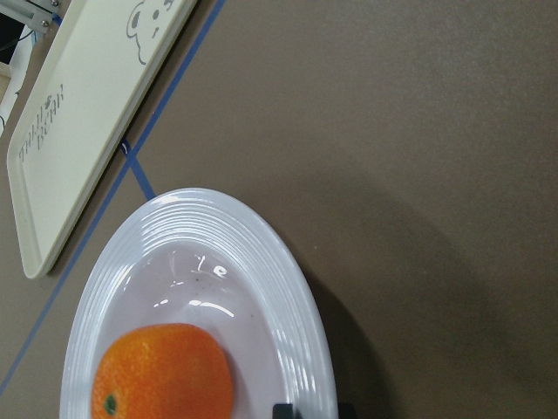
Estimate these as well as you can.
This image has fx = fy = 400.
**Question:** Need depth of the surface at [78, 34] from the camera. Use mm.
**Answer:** 490

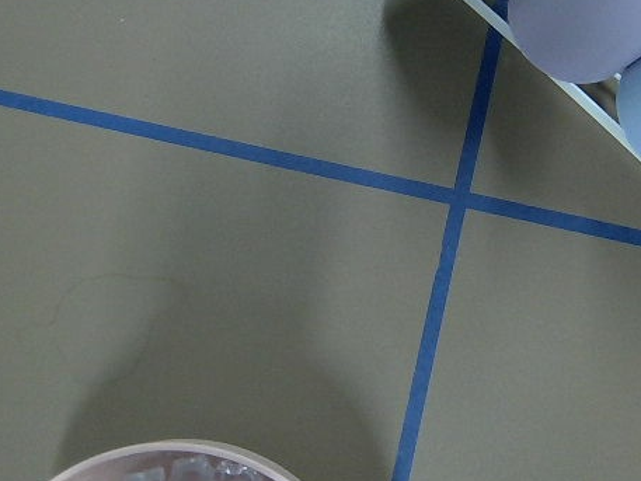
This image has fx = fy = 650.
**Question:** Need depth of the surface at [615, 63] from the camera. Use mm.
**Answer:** 318

